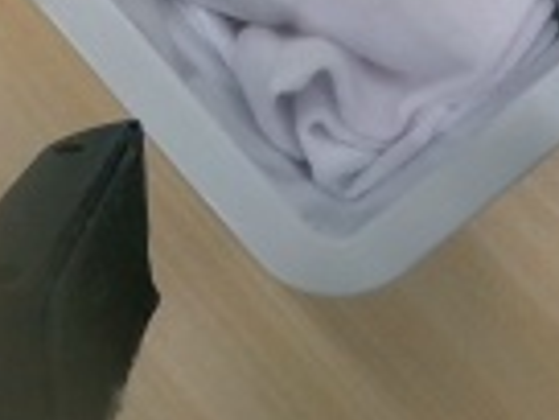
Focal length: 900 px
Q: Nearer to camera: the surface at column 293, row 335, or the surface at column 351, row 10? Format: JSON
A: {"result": "surface at column 351, row 10"}
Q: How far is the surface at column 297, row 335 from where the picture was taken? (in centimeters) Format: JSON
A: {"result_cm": 22.3}
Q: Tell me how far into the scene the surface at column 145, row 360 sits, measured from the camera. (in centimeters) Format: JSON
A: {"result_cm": 22.8}
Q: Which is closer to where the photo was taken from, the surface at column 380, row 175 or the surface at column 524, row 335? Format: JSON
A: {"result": "surface at column 380, row 175"}
